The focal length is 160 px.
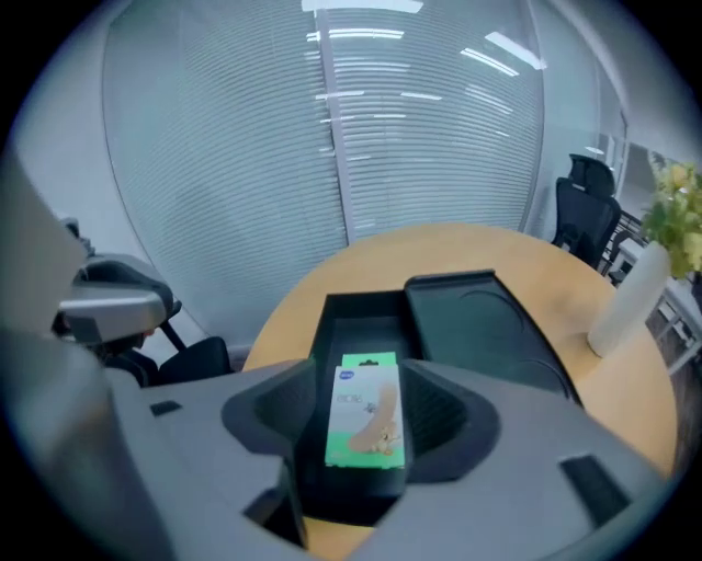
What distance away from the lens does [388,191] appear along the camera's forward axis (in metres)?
0.610

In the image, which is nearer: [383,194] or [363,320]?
[363,320]

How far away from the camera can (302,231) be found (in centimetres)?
65.7

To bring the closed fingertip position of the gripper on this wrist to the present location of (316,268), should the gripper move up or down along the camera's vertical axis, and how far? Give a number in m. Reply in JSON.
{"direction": "up", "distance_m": 0.077}

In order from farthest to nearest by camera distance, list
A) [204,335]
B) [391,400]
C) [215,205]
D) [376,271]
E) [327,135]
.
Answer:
[204,335] > [215,205] > [327,135] > [376,271] > [391,400]

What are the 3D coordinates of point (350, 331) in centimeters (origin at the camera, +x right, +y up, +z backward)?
(-0.4, -8.2, -24.8)

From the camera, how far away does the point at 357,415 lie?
13.8 cm

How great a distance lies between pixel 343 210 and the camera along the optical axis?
2.001 feet

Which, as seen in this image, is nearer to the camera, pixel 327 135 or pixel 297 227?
pixel 327 135

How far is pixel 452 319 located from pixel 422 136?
683mm

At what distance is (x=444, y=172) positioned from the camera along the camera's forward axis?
1.888 feet

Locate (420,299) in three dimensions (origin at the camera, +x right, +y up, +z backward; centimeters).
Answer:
(8.3, -2.6, -19.5)

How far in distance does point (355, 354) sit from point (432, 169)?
0.727 metres

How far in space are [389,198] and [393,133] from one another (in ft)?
0.828

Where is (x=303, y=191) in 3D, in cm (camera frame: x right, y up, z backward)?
(-18.5, 32.7, -56.4)

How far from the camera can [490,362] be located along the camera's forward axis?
0.121 m

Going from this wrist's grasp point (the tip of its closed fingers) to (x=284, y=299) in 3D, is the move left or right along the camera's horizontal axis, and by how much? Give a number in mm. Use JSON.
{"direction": "left", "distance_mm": 135}

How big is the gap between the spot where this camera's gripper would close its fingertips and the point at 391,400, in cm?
9.4

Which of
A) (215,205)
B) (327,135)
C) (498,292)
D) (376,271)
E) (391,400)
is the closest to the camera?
(391,400)

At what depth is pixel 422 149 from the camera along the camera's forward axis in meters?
0.517

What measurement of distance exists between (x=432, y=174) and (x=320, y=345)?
0.739 meters

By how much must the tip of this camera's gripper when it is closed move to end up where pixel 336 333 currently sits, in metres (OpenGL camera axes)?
(-0.019, -0.032, -0.142)

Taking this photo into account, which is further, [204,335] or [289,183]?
[204,335]

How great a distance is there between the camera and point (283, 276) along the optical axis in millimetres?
766

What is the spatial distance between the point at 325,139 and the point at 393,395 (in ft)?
2.271

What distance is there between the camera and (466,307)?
176 millimetres

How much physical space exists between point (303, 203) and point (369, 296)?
52.1 cm
